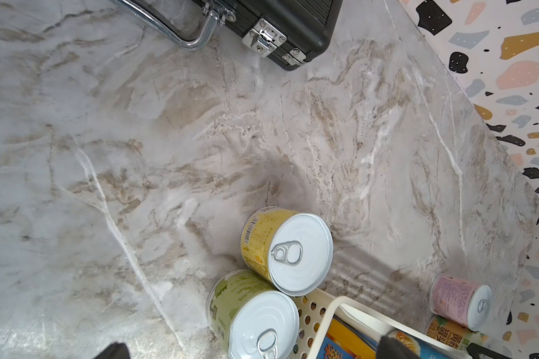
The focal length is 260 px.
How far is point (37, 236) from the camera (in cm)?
19.9
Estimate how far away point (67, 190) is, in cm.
20.5
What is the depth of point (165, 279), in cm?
24.8
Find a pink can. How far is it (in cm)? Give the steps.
Location: (460, 297)
Edges: (453, 320), (466, 279)
Span in pixels = √((466 − 453)² + (320 − 279)²) = 43 px
Actual span ≈ 6.8 cm
Depth = focal length × actual span / span in pixels = 260 × 6.8 / 43 = 41.1 cm
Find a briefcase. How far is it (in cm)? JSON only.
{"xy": [279, 7], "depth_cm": 20.5}
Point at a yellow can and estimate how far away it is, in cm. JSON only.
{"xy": [285, 238], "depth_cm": 23.4}
